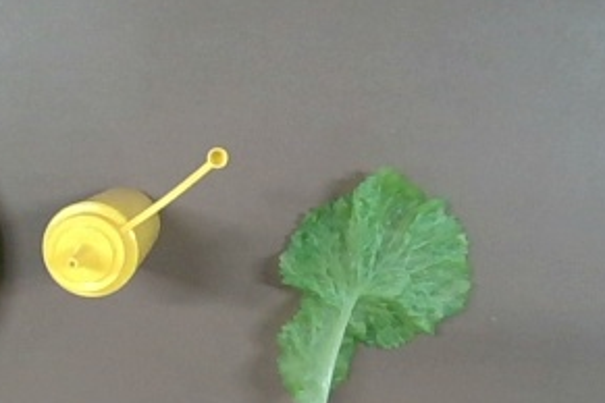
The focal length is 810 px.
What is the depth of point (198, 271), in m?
0.543
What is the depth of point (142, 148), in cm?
52.5
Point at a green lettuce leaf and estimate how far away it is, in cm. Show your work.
Pixel: (377, 256)
Endpoints: (281, 348), (446, 209)
Apparent size = √((446 − 281)² + (348 − 209)²) = 216 px
Actual size ≈ 14.1 cm
Distance = focal length × actual size / apparent size = 810 × 14.1 / 216 = 52.9 cm
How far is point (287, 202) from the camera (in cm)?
53.3
